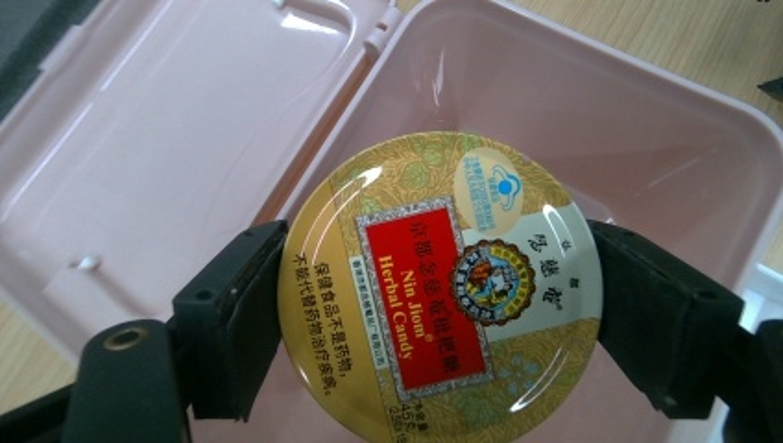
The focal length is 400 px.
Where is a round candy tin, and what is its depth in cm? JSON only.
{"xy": [438, 299], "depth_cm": 7.9}
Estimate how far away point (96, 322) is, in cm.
17.8
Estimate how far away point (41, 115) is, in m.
0.211
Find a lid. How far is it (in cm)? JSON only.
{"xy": [185, 85], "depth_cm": 21.8}
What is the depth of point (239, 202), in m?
0.195
